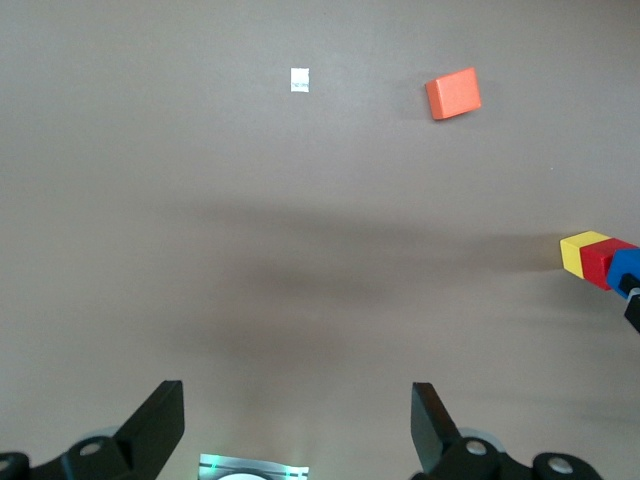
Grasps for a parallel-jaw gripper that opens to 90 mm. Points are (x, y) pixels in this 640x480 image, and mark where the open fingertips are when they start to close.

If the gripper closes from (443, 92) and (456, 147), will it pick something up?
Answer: No

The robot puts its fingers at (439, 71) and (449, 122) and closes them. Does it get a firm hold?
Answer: Yes

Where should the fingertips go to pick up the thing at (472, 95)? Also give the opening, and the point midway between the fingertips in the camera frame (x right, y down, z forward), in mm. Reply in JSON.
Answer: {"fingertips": [[440, 64], [462, 123]], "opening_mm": 81, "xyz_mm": [170, -197, 509]}

